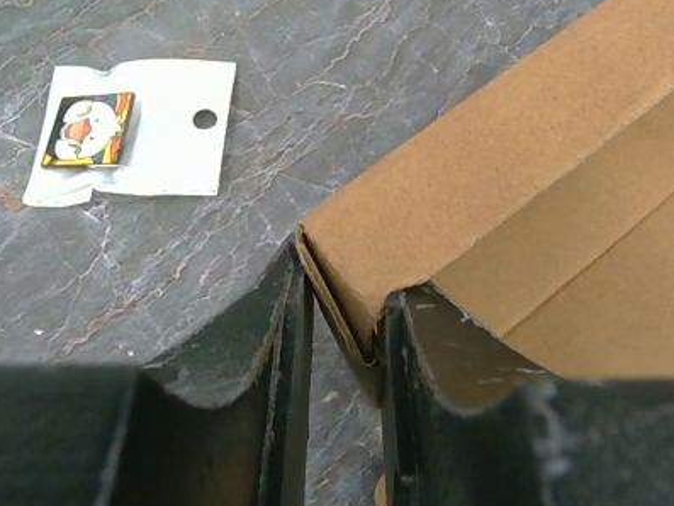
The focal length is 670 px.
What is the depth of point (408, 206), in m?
0.113
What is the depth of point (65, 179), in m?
0.209
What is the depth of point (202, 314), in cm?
19.4
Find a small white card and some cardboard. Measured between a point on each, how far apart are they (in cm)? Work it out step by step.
Small white card: at (170, 131), depth ≈ 21.3 cm
Cardboard: at (571, 206), depth ≈ 19.6 cm
Offset across the image ≈ 12.5 cm
Depth offset = 21.3 - 19.6 = 1.7 cm
Straight-line distance = √(offset across the image² + depth offset²) = √(12.5² + 1.7²) = 12.6 cm
